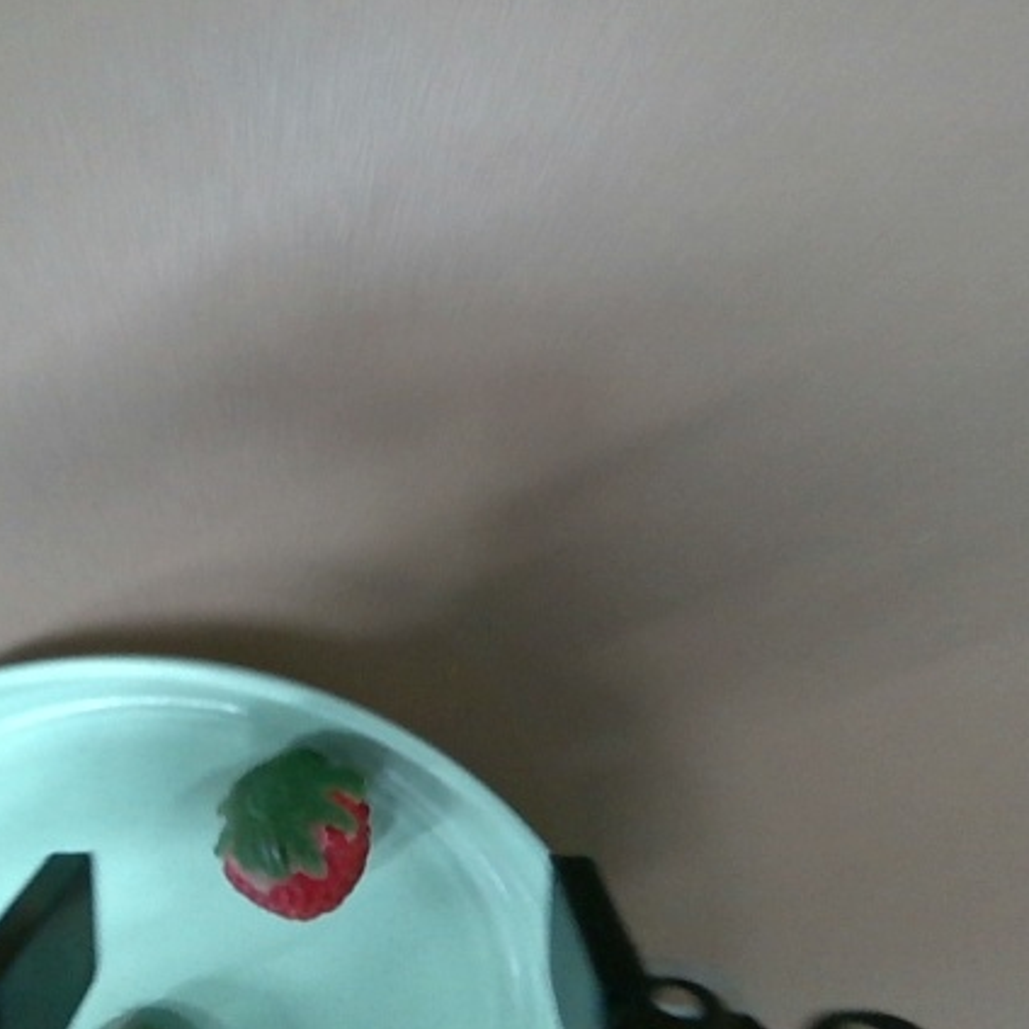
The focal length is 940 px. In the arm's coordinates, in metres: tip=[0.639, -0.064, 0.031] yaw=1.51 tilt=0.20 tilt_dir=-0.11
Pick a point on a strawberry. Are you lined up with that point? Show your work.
Strawberry: pixel (294, 814)
Spot straight below the gripper: (327, 844)
Error right in the image: about -0.006 m
Error up in the image: about 0.005 m
Image right, in the arm's axes = (cos(yaw), sin(yaw)) = (cos(1.51), sin(1.51)) = (0.061, 0.998)
Image up, in the arm's axes = (-sin(yaw), cos(yaw)) = (-0.998, 0.061)
Move = error right * image right + error up * image up = -0.006 * (0.061, 0.998) + 0.005 * (-0.998, 0.061) = (-0.005, -0.006) m
New position = tip + move = (0.639, -0.064) + (-0.005, -0.006) = (0.634, -0.070) m
Length of the move = sqrt((-0.005)^2 + (-0.006)^2) = 0.008 m
Lined up (within 0.02 m)? 0.008 < 0.02, so yes
